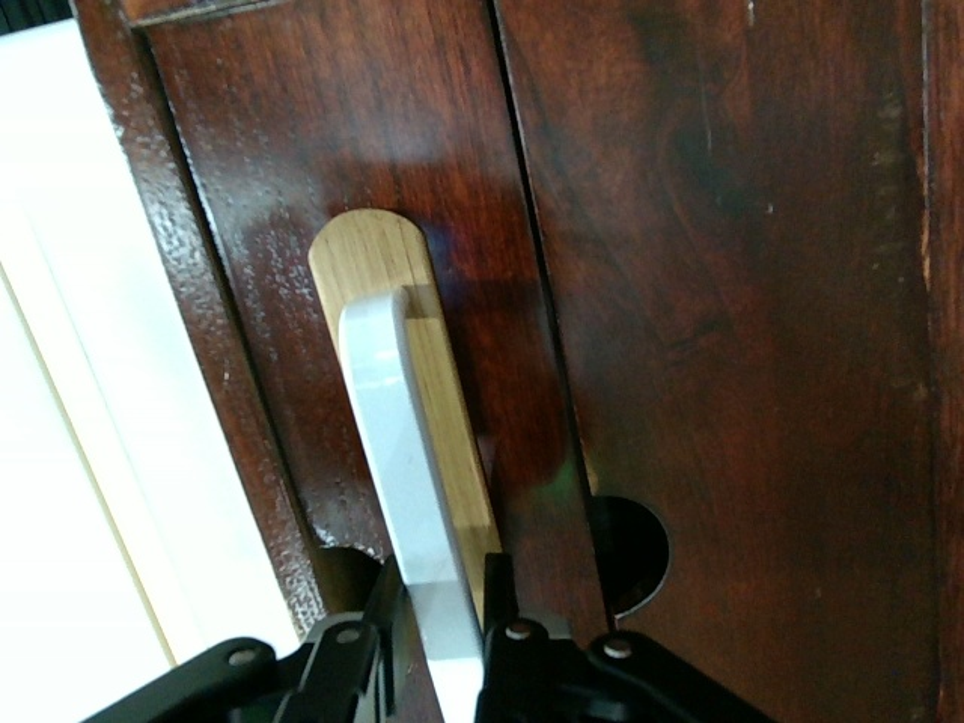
Which 3D move takes the white handle at pixel (395,452) to the half-round cutout at pixel (633,550), stated as camera left/right, up/down and forward/back distances? Answer in centimeters. -> Right: 6.4 cm, then down: 3.5 cm, then forward: 4.4 cm.
Would a 1 cm gap between the fingers be wide enough for the half-round cutout? (yes/no) -> No.
